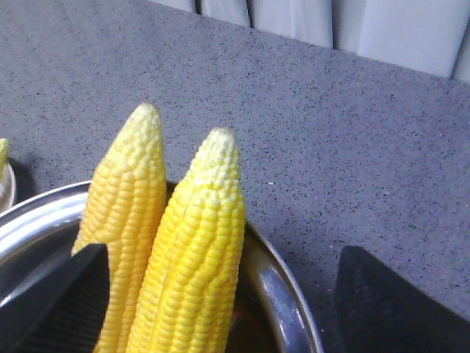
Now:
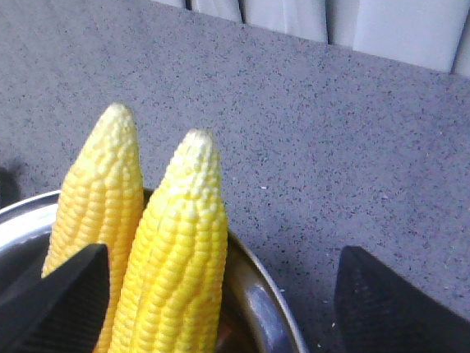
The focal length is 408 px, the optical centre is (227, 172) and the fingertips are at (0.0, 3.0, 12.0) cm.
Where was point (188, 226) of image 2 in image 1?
[210, 213]
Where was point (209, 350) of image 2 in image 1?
[225, 326]
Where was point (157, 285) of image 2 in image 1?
[181, 266]
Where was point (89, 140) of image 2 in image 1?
[119, 135]
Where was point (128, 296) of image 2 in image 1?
[154, 276]
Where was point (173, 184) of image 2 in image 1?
[198, 176]
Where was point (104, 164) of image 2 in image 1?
[134, 157]
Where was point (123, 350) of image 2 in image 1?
[148, 325]
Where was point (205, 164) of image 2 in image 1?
[227, 158]
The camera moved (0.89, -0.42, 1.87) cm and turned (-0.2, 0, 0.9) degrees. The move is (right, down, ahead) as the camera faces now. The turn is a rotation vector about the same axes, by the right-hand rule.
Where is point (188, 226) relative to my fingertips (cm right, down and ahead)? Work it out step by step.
In image 1: (210, 213)
Lens distortion: small
Without the rotation = (210, 213) rotated by (0.2, 0, -0.9) degrees = (211, 212)
Shift in x = 211 − 188 = 23 px
Pixels from centre = 211 − 227 = -16 px
Depth = (focal length × move right − pixels from centre × move ahead) ÷ shift = (408 × 0.89 − (-16) × 1.87) ÷ 23 = (363.12 − (-29.92)) ÷ 23 = 393.04 ÷ 23 = 17.1 cm
Right of the camera = (x − centre x) × depth ÷ focal length = (188 − 227) × 17.1 ÷ 408 = -1.6 cm
Down from the camera = (y − centre y) × depth ÷ focal length = (226 − 172) × 17.1 ÷ 408 = 2.3 cm
From the fingertips = (right, down, depth) − fingertips = (-1.6, 2.3, 17.1) − (0.0, 3.0, 12.0) = (-1.6, -0.7, 5.1) cm
Between the fingers? no
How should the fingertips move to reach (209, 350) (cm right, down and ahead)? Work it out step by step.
In image 1: (225, 326)
Lens distortion: small
Without the rotation = (225, 326) rotated by (0.2, 0, -0.9) degrees = (227, 324)
Shift in y = 324 − 350 = -26 px
Pixels from centre = 324 − 172 = 152 px
Depth = (focal length × move down − pixels from centre × move ahead) ÷ shift = (408 × (-0.42) − 152 × 1.87) ÷ (-26) = (-171.36 − 284.24) ÷ (-26) = -455.6 ÷ (-26) = 17.5 cm
Right of the camera = (x − centre x) × depth ÷ focal length = (209 − 227) × 17.5 ÷ 408 = -0.8 cm
Down from the camera = (y − centre y) × depth ÷ focal length = (350 − 172) × 17.5 ÷ 408 = 7.6 cm
From the fingertips = (right, down, depth) − fingertips = (-0.8, 7.6, 17.5) − (0.0, 3.0, 12.0) = (-0.8, 4.6, 5.5) cm
Between the fingers? no
